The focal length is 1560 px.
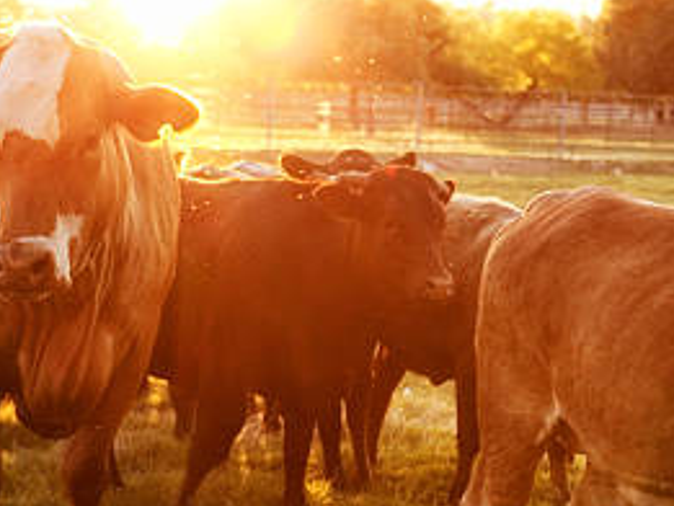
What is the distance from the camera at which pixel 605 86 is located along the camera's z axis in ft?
251

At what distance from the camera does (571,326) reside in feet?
18.3

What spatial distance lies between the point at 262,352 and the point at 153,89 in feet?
7.39

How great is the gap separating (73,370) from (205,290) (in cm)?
209

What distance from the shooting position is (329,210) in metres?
8.32

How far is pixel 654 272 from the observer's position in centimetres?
542

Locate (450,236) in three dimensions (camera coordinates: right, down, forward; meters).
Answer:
(0.66, -0.10, 9.06)

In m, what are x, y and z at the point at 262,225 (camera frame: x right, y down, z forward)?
(-0.39, -0.14, 8.39)

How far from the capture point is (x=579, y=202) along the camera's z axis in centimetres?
594

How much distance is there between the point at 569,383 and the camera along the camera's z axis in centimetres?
557

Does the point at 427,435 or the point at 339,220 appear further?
the point at 427,435

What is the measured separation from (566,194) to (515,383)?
0.79 metres

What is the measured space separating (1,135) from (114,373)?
129 centimetres

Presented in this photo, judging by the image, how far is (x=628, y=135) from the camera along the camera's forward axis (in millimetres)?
47576

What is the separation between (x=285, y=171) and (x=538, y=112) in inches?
1614

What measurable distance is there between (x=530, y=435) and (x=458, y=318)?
9.14 feet

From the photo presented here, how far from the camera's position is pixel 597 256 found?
5.64 meters

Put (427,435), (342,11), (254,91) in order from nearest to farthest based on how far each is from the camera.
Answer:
(427,435)
(254,91)
(342,11)

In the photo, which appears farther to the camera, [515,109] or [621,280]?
[515,109]

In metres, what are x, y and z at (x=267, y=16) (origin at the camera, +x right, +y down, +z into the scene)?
(-3.06, -10.58, 71.84)

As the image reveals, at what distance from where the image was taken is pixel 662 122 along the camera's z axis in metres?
49.1

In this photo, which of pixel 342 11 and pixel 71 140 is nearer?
pixel 71 140

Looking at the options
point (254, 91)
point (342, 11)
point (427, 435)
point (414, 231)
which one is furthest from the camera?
point (342, 11)
